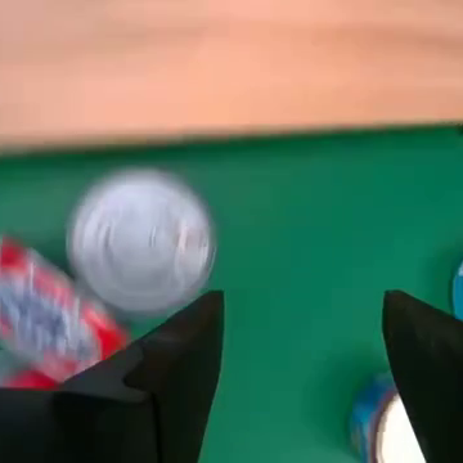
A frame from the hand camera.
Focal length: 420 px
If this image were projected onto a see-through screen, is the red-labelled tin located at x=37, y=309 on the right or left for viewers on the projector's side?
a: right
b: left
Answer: b
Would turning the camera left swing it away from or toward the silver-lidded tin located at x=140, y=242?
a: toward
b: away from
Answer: a
